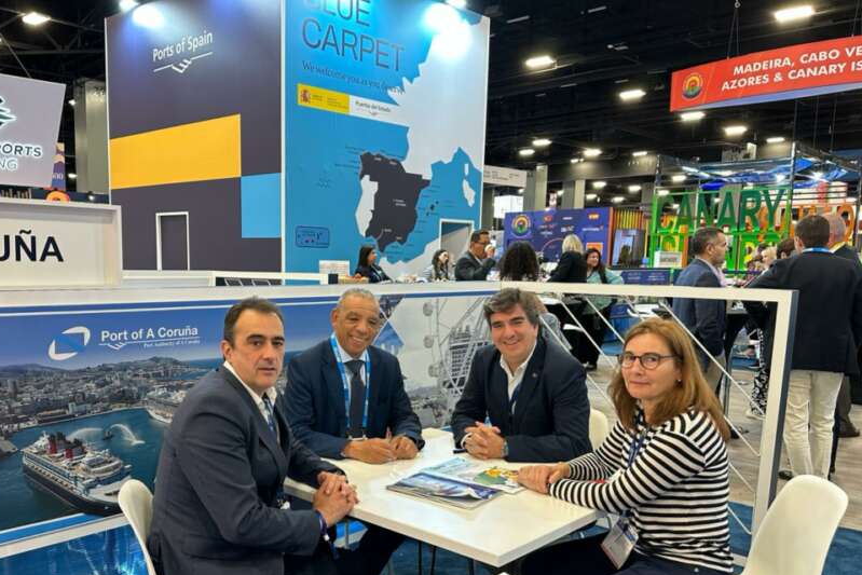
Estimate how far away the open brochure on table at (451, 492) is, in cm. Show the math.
Edges: (387, 486), (501, 491)
Actual span: about 33.5 cm
Apparent span = sqrt((501 - 387)^2 + (491 - 486)^2) = 114 px
Focal length: about 710 px
Depth = focal length * actual span / apparent span = 710 * 33.5 / 114 = 208.6 cm
